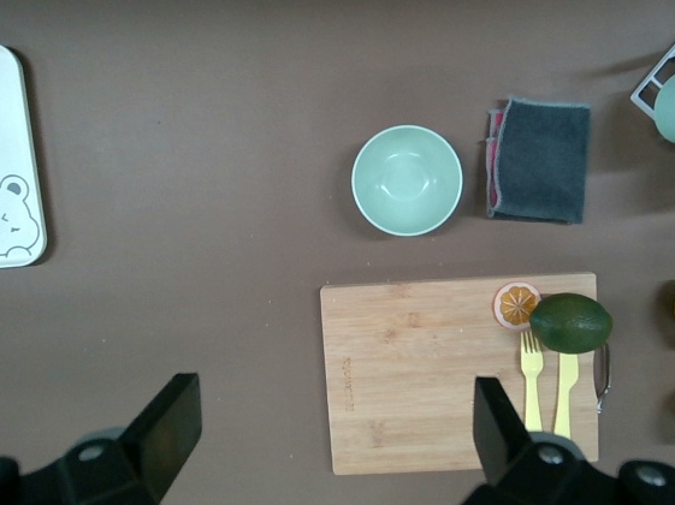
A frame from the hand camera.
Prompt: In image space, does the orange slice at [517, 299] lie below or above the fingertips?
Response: above

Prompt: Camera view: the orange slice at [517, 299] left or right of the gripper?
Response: right

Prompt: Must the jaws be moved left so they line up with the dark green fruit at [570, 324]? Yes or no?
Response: no

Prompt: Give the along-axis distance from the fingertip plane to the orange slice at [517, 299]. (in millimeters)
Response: approx. 374 mm

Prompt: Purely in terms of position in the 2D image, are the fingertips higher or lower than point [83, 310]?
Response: lower

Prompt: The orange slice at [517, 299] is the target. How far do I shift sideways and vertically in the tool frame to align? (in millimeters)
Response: 185 mm right, 80 mm down

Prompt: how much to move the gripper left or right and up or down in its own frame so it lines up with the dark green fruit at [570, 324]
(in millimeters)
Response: 225 mm right, 90 mm down

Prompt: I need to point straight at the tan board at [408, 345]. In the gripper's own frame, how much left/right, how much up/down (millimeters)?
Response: 58 mm right, 138 mm down

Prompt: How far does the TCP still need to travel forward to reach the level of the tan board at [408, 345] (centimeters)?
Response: approx. 38.0 cm

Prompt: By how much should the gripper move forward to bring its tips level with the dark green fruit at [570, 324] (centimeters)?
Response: approx. 31.8 cm

